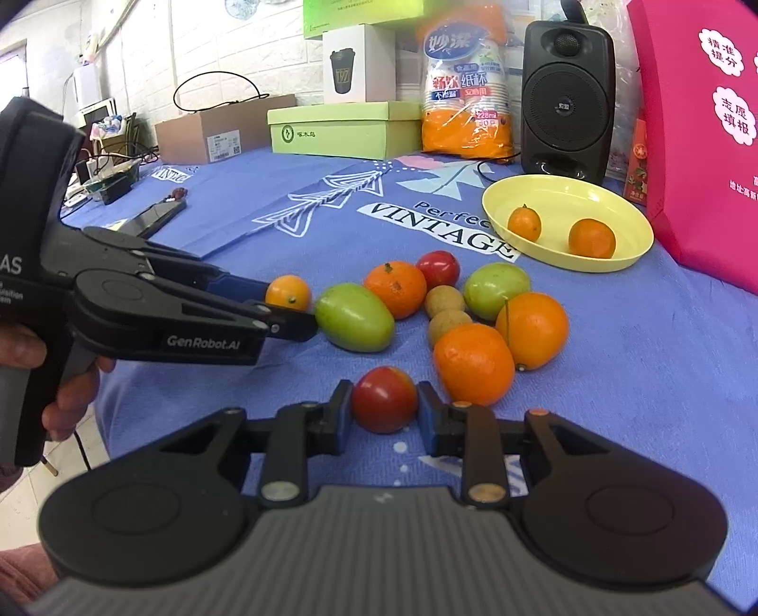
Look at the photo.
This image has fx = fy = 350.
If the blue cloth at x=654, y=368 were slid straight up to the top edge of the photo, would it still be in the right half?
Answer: yes
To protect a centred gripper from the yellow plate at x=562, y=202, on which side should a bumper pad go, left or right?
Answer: right
